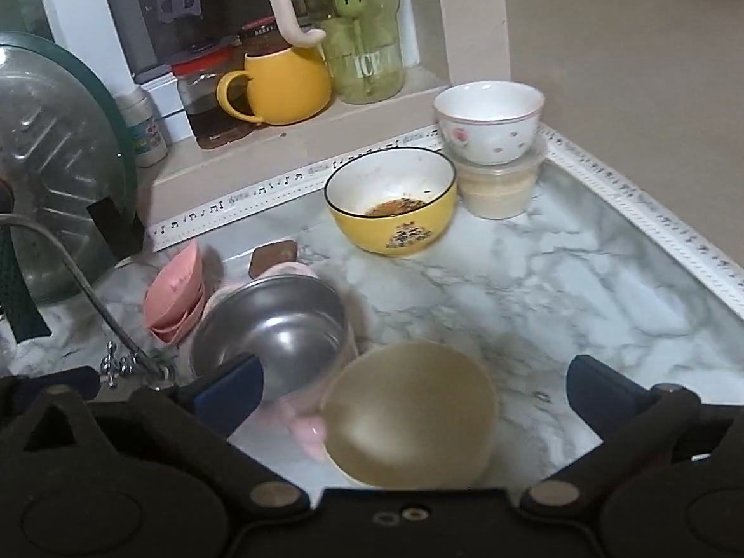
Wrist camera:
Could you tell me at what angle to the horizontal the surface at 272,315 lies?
Approximately 61 degrees.
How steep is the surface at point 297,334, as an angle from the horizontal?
Approximately 58 degrees.
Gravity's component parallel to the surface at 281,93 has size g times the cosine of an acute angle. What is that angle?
Approximately 1 degree.
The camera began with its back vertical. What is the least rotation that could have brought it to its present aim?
Approximately 42 degrees.
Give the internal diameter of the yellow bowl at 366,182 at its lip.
Approximately 12.4 cm.
